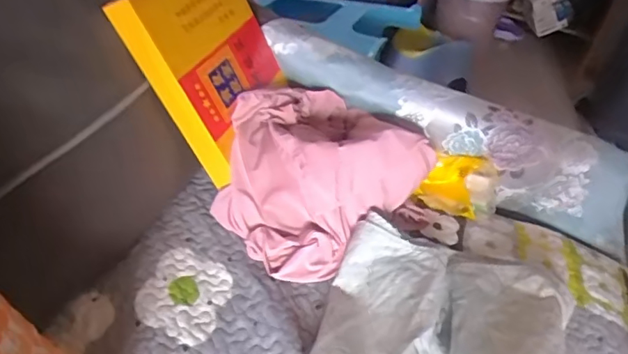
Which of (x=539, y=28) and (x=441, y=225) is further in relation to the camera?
(x=539, y=28)

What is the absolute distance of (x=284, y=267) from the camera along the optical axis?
649mm

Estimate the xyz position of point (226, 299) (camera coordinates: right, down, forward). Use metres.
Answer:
(-0.104, 0.146, 0.629)

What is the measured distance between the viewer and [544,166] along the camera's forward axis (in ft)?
2.426

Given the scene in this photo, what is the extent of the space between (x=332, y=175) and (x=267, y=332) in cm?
20.1

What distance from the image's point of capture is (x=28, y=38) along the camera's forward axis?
54.1cm

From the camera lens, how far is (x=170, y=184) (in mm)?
768

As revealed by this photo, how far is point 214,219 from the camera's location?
2.396 ft

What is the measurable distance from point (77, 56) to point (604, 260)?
72.6cm

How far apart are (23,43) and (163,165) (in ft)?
0.849

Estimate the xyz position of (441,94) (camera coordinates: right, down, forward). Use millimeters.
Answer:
(186, -120, 772)

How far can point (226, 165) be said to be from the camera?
0.713 metres

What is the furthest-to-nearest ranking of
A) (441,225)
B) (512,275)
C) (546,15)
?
(546,15) > (441,225) > (512,275)

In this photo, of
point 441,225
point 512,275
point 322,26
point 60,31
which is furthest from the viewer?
point 322,26

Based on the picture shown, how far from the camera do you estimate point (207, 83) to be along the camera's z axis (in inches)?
27.88

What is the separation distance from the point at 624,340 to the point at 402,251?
0.927 feet

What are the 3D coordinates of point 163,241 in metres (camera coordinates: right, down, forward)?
(-0.198, 0.085, 0.699)

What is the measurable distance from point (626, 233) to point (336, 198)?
43.0cm

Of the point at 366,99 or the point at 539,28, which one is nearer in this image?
the point at 366,99

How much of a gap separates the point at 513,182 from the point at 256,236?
0.383m

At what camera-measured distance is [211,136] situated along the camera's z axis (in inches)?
27.38

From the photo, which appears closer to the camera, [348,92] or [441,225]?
[441,225]

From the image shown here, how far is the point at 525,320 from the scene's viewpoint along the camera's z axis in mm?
595
